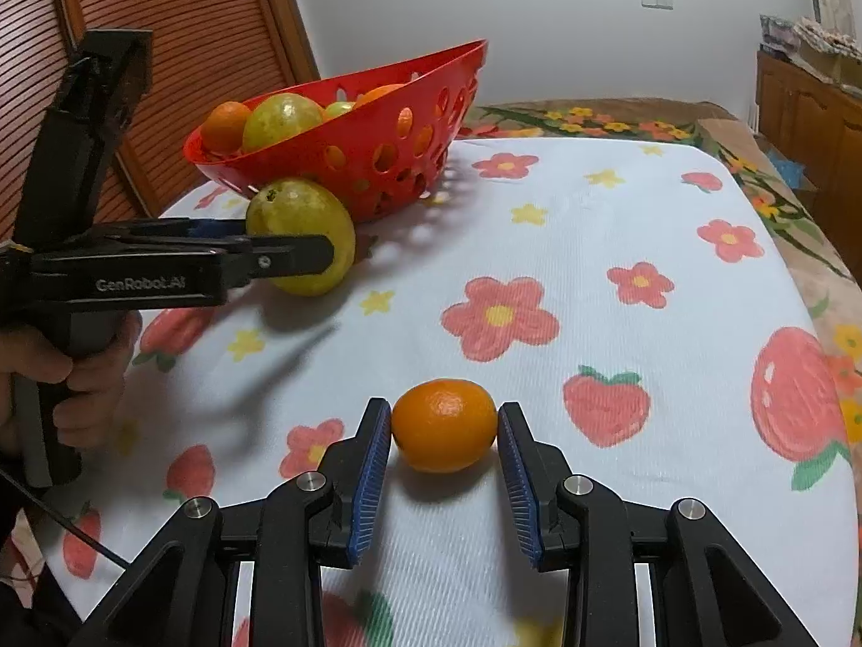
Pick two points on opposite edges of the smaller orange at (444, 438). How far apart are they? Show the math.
Real size ≈ 3.0 cm
Endpoints: (444, 378), (444, 472)
Size in pixels = 472 - 378 = 94 px
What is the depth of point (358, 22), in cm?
171.4
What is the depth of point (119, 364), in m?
0.134
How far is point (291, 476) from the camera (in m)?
0.139
